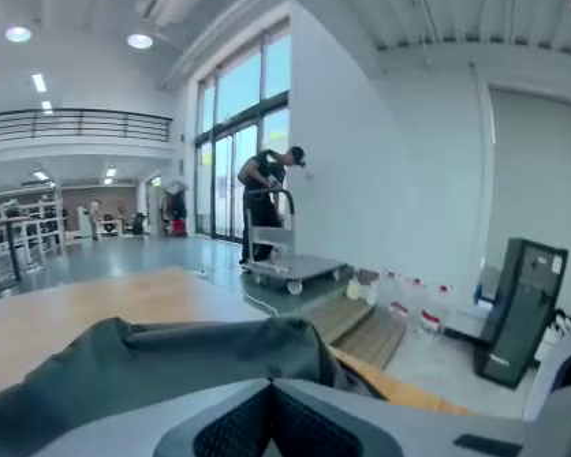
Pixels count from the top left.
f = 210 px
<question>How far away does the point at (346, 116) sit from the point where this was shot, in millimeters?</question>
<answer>2496 mm</answer>
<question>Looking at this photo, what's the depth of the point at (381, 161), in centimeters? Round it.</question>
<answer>223 cm</answer>
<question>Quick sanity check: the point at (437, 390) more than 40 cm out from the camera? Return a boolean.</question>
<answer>true</answer>
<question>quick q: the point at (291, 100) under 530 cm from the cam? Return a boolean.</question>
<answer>true</answer>
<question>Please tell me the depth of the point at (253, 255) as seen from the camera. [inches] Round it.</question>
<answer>79 in</answer>
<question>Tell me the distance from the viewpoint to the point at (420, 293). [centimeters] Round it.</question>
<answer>178 cm</answer>
